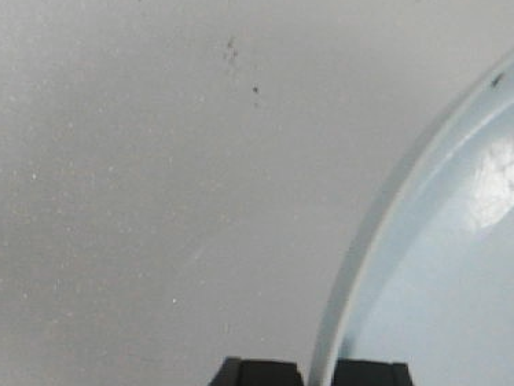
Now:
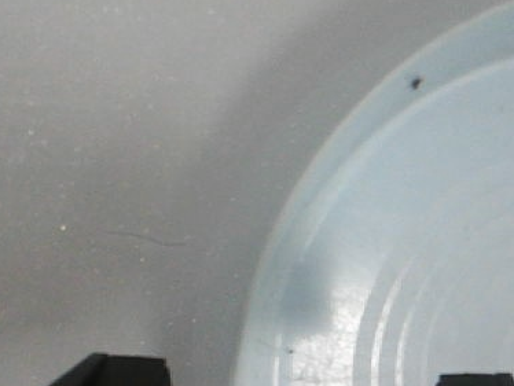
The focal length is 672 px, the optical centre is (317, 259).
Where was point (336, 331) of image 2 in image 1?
out of view
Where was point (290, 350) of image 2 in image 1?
out of view
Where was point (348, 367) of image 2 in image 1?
out of view
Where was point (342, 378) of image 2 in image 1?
out of view
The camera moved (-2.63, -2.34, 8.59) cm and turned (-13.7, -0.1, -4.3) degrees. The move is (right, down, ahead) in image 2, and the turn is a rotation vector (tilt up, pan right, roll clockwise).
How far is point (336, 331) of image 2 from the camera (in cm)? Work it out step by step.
Match in image 1: out of view, so can't triangulate
Depth by eye: about 16.8 cm
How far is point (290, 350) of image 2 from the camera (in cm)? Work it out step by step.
Match in image 1: out of view, so can't triangulate
Depth by eye: about 16.4 cm
